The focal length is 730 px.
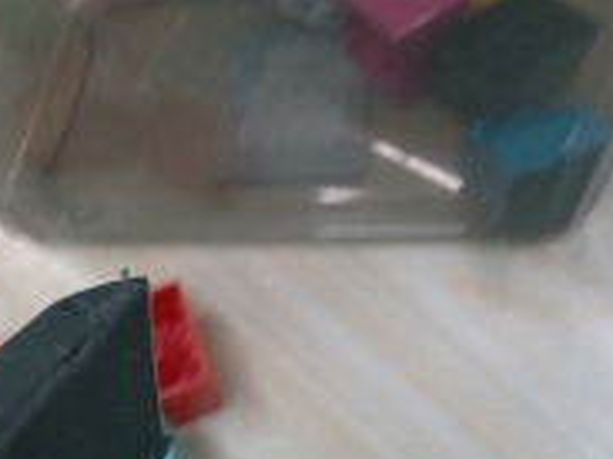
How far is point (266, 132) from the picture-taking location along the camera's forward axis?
0.180 meters

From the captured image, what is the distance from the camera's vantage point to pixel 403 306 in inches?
8.49

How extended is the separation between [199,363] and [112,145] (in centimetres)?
5.9

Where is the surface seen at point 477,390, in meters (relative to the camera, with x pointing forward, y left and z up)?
(0.198, -0.048, -0.045)

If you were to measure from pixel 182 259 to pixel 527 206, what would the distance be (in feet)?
0.357

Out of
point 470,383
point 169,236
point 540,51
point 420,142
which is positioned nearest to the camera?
point 540,51

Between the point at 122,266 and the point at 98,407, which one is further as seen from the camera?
the point at 122,266

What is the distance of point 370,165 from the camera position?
0.192m

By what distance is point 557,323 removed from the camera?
0.205m

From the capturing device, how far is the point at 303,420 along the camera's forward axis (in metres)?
0.202

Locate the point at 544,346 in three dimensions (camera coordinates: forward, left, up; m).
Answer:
(0.202, -0.068, -0.034)

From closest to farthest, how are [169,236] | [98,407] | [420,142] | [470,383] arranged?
[98,407], [420,142], [470,383], [169,236]

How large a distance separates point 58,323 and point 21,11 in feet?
0.278

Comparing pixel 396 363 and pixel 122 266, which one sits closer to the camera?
pixel 396 363

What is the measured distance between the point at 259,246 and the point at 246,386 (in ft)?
0.156

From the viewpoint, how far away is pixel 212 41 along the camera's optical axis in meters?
0.149

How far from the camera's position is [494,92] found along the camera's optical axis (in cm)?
15.8

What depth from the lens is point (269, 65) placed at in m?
0.155

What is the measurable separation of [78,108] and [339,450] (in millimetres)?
109

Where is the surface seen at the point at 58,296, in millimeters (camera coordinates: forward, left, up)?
(237, 76, -21)

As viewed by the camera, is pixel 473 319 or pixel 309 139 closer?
pixel 309 139

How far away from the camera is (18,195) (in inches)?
8.61

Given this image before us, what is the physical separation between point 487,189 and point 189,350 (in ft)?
0.300
